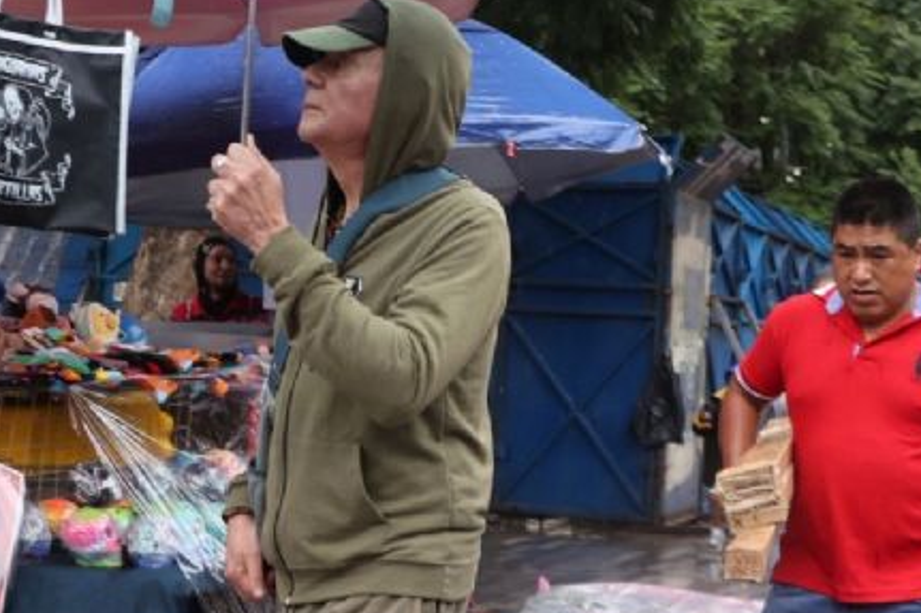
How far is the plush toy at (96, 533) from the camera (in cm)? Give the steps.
Opposite edges: (56, 537), (125, 537)
Physical size ~ 19.4 cm
Size in pixels = 125 - 56 = 69 px
Focal length ~ 1680 px
Depth = focal length * physical size / size in pixels = 1680 * 19.4 / 69 = 472.3 cm
